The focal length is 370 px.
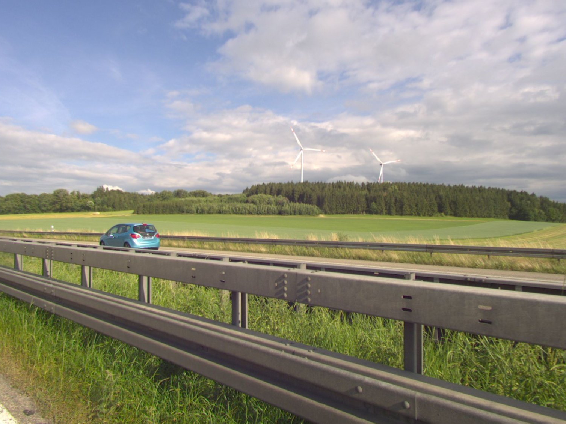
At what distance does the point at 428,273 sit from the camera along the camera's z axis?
11.8 m

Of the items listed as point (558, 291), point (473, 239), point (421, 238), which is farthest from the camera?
point (421, 238)

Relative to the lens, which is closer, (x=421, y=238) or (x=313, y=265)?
(x=313, y=265)

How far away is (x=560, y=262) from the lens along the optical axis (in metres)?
12.9

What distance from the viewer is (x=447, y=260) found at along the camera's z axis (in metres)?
14.6

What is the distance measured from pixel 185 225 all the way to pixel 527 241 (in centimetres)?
1353

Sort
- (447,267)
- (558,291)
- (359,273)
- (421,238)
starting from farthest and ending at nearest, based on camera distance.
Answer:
(421,238) → (447,267) → (359,273) → (558,291)

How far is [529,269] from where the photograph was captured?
12970mm

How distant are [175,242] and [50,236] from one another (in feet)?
100.0

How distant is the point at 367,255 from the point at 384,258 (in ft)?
2.52

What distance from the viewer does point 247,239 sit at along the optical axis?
21281mm

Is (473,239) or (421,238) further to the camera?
(421,238)

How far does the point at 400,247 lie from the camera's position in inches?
629

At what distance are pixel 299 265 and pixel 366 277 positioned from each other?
12.4 feet

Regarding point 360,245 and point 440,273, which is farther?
point 360,245

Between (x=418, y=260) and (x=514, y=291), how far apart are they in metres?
6.26

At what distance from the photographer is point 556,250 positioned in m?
12.8

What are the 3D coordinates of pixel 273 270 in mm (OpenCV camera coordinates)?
(-330, 1954, 12941)

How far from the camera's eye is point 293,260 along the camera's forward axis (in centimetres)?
1632

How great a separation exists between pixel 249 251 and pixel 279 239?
1851 millimetres

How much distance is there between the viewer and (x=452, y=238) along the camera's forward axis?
50.9 ft

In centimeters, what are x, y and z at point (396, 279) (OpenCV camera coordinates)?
(312, 183, 1062)

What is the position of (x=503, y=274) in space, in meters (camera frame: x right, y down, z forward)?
(6.63, 1.84, 11.74)
